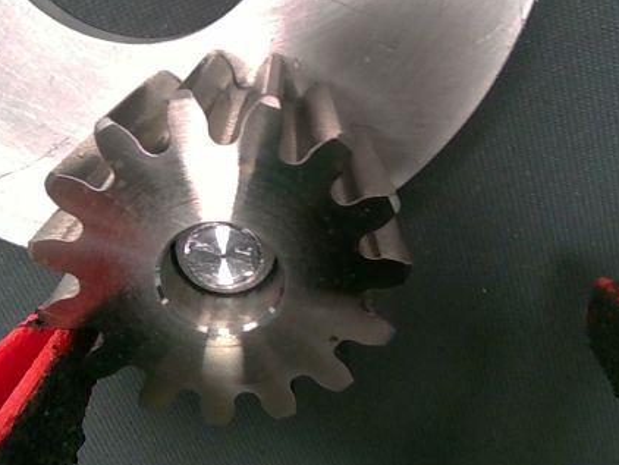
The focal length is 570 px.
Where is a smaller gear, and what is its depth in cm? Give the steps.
Location: (223, 235)
Opposite edges: (97, 124), (337, 344)
Apparent size = √((337 − 97)² + (344 − 124)²) = 326 px
Real size ≈ 4.4 cm
Depth = focal length × real size ÷ apparent size = 570 × 4.4 ÷ 326 = 7.7 cm
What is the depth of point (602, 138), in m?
0.108
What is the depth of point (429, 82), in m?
0.098
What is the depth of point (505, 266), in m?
0.117
